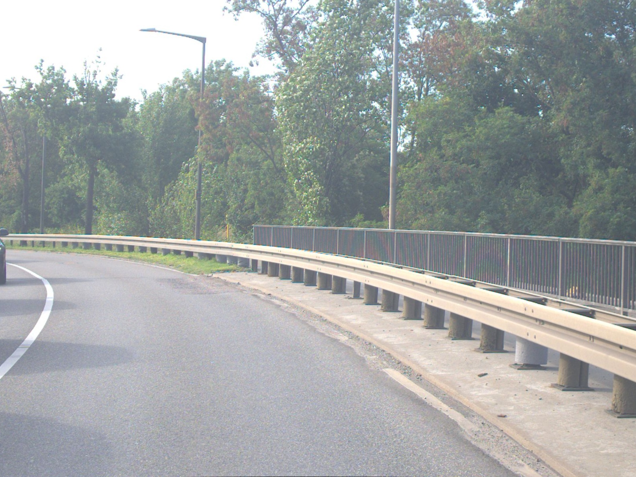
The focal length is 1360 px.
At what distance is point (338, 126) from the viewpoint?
128ft

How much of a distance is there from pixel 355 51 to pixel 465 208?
9293mm

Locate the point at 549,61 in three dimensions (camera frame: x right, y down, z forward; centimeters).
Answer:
(593, -450, 3506)

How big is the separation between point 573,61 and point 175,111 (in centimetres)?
4104

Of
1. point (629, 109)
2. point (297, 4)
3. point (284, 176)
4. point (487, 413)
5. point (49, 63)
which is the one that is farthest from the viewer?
point (49, 63)

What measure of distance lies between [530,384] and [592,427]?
1964 millimetres

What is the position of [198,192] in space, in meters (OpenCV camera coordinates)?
(-5.69, -2.16, 65.08)

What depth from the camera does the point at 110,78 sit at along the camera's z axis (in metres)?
58.5

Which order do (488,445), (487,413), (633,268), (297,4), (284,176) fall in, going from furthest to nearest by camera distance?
(284,176) > (297,4) > (633,268) > (487,413) > (488,445)

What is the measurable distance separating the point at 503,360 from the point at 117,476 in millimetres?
5480

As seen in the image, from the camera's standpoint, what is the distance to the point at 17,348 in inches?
590

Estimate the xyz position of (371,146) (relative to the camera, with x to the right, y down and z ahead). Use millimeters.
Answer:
(1875, -3225, 48153)

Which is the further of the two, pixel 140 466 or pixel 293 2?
pixel 293 2

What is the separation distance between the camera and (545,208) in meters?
30.4

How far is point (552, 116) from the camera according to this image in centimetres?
3498

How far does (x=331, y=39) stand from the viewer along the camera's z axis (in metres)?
40.0

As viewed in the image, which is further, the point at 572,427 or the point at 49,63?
the point at 49,63

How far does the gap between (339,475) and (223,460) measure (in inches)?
32.3

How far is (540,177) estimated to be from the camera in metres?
32.6

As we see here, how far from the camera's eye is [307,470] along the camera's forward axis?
8011 millimetres

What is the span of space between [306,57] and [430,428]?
35.6 m

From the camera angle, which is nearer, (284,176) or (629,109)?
(629,109)

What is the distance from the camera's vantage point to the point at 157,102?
238ft
